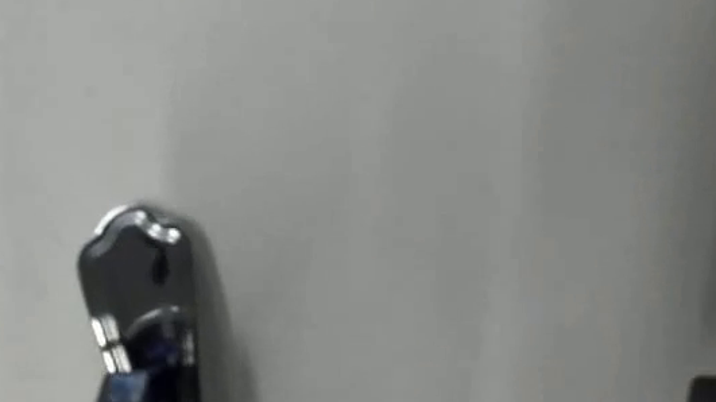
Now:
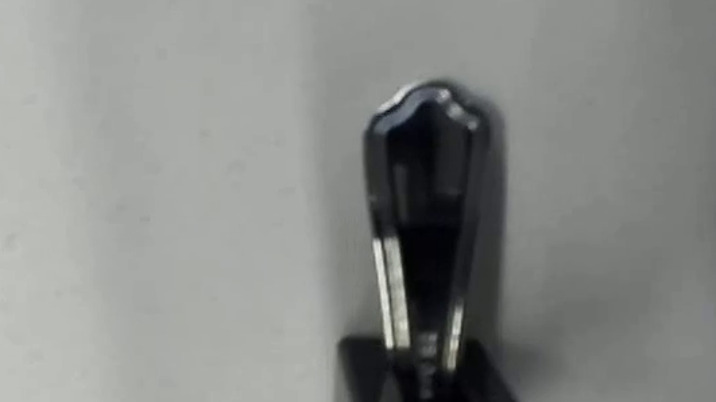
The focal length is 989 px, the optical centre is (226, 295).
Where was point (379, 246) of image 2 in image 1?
moved
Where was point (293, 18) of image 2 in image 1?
[194, 125]
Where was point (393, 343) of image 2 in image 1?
moved
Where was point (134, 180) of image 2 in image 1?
[34, 255]
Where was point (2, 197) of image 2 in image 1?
out of view
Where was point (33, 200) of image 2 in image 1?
out of view
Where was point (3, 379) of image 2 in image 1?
out of view
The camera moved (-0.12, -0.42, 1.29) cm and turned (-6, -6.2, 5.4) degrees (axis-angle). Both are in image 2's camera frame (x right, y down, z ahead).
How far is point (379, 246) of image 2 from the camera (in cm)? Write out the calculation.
Match in image 1: it moved, so can't triangulate
Depth by eye: about 16.0 cm
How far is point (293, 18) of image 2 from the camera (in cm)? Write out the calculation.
Match in image 1: (194, 125)
Lens distortion: small
Without the rotation = (194, 125) rotated by (6, 6.2, -5.4) degrees = (280, 15)
Shift in x = 280 - 293 = -13 px
Pixels from centre = 280 - 226 = 54 px
Depth = (focal length * move right - pixels from centre * move ahead) / shift = (989 * (-0.12) - 54 * 1.29) / (-13) = (-118.68 - 69.66) / (-13) = -188.34 / (-13) = 14.5 cm
